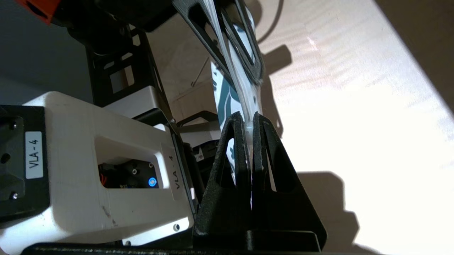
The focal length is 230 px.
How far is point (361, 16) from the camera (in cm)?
27.6
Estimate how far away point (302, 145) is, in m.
0.263
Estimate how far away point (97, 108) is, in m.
0.270
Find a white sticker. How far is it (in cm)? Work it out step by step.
Location: (33, 135)
Edge pixels: (33, 131), (34, 178)
Apparent size = √((34 - 33)² + (178 - 131)²) = 47 px
Actual size ≈ 3.9 cm
Depth = focal length · actual size / apparent size = 230 · 3.9 / 47 = 19.1 cm
